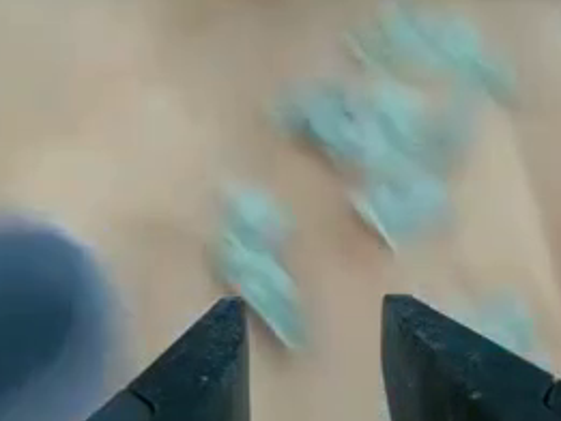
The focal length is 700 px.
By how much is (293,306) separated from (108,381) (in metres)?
0.14

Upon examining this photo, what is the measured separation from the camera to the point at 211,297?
0.33 meters

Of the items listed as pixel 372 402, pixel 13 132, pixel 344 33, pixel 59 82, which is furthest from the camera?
pixel 344 33

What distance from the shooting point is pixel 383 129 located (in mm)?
410

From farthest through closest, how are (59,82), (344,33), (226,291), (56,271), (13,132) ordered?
1. (344,33)
2. (59,82)
3. (13,132)
4. (226,291)
5. (56,271)

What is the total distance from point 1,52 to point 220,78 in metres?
0.15

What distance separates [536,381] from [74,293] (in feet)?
0.62

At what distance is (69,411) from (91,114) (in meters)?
0.26

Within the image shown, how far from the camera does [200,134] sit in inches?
16.20

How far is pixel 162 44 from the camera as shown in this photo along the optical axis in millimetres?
474

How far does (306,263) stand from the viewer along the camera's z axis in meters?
0.35

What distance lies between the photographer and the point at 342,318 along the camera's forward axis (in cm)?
32.8

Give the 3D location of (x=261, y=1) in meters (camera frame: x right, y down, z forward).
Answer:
(-0.015, -0.155, 0.513)

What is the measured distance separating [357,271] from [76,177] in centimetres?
16.4

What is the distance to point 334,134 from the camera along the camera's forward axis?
0.41m

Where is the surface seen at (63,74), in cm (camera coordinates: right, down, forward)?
(-14.3, -9.0, 44.9)

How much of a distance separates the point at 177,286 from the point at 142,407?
0.890ft

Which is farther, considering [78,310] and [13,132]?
[13,132]

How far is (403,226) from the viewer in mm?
365

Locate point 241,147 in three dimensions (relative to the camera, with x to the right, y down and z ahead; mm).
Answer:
(-23, -37, 405)

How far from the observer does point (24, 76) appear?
1.465ft

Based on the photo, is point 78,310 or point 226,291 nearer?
point 78,310

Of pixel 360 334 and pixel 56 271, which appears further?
pixel 360 334
